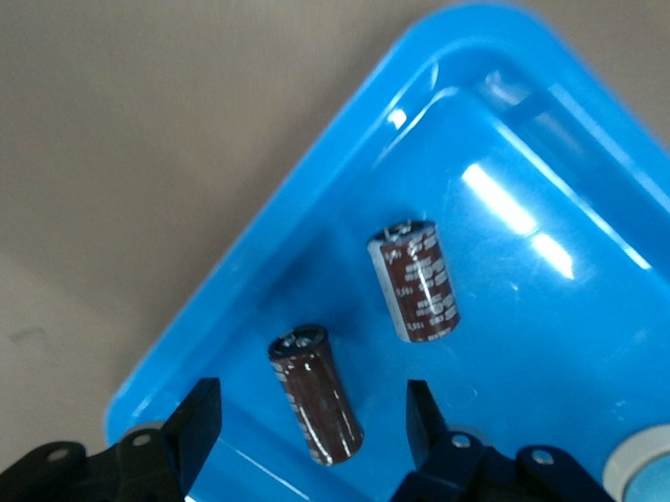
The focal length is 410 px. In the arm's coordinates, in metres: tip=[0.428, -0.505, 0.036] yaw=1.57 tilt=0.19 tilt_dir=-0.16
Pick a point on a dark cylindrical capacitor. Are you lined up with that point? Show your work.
Dark cylindrical capacitor: pixel (300, 356)
Going straight down, the gripper lands at: (316, 383)
Gap right in the picture ≈ -0.006 m
Gap up in the picture ≈ 0.013 m
Picture right, in the arm's axes = (cos(yaw), sin(yaw)) = (cos(1.57), sin(1.57)) = (0.001, 1.000)
Picture up, in the arm's axes = (-sin(yaw), cos(yaw)) = (-1.000, 0.001)
Move = gap right × picture right + gap up × picture up = -0.006 × (0.001, 1.000) + 0.013 × (-1.000, 0.001) = (-0.013, -0.006) m
New position = tip + move = (0.428, -0.505) + (-0.013, -0.006) = (0.415, -0.511) m
Distance to move = √((-0.013)² + (-0.006)²) = 0.014 m
Lined up (within 0.02 m)? 0.014 < 0.02, so yes
